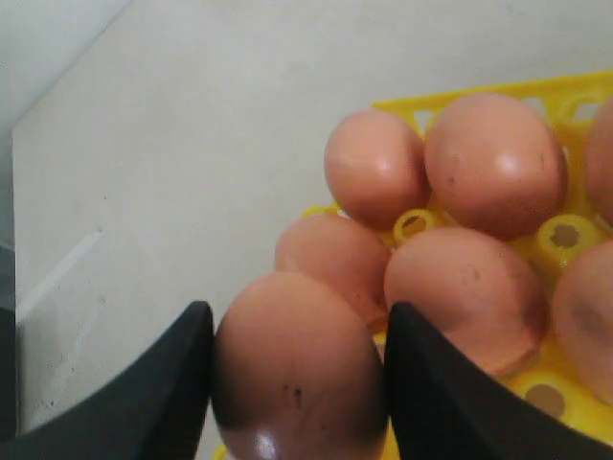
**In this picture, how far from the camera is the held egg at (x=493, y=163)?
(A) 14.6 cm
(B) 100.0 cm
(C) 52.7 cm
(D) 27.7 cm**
A

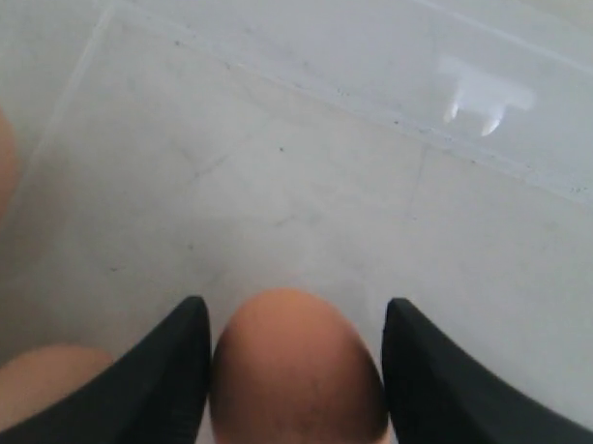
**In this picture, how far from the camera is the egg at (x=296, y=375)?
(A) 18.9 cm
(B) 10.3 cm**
B

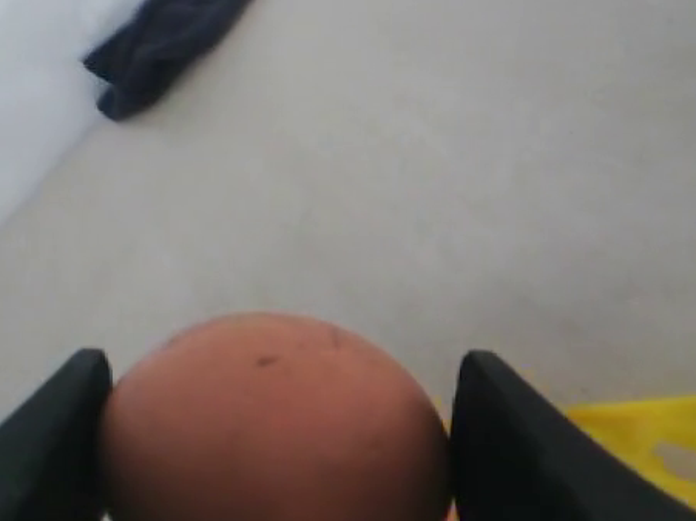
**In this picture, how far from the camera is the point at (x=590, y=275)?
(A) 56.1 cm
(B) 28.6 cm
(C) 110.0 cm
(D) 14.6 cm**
B

